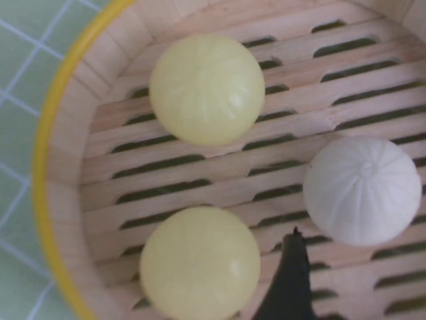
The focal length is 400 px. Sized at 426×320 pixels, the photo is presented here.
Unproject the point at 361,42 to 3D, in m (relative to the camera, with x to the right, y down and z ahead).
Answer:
(0.080, -0.063, 0.213)

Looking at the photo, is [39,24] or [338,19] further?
[39,24]

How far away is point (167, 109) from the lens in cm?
19.5

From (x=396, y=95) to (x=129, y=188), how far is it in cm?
14.8

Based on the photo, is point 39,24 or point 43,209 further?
point 39,24

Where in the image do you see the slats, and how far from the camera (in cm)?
[264,155], 21.2 cm

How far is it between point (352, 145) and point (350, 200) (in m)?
0.03

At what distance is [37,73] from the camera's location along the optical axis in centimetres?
27.9

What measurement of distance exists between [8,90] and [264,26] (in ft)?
0.58

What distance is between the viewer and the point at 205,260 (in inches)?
6.76

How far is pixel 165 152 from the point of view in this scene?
0.22 metres

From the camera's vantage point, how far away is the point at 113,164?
222 millimetres

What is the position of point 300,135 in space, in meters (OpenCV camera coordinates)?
(0.046, -0.013, 0.210)

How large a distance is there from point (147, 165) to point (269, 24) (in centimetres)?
10.1

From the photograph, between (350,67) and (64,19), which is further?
(64,19)

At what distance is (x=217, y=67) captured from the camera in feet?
0.60

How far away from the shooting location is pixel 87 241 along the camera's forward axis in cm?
21.4

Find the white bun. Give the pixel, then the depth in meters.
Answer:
(362, 190), 0.160 meters

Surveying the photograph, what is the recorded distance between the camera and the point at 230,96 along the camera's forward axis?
0.595 feet
